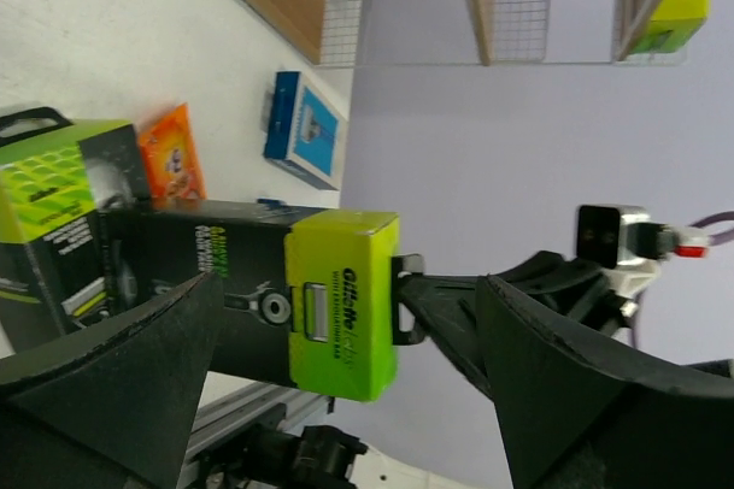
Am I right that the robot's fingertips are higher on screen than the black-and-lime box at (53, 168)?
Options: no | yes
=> no
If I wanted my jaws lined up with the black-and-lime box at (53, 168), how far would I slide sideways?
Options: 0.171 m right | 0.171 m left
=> 0.171 m left
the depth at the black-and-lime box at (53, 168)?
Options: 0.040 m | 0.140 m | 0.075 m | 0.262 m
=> 0.262 m
